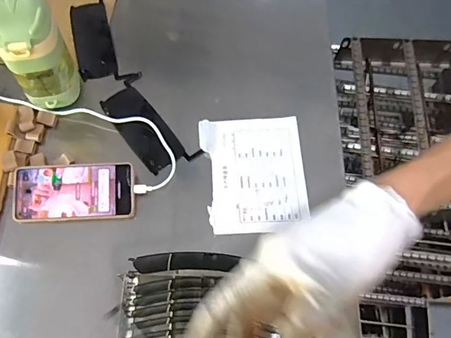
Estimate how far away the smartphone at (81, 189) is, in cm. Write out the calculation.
Edge pixels: (12, 196), (133, 190)
Physical size across the view ~ 16.3 cm
Size in pixels = sqrt((133 - 12)**2 + (196 - 190)**2) = 121 px
Focal length ~ 410 px
Distance from the camera = focal length * physical size / size in pixels = 410 * 16.3 / 121 = 55.2 cm
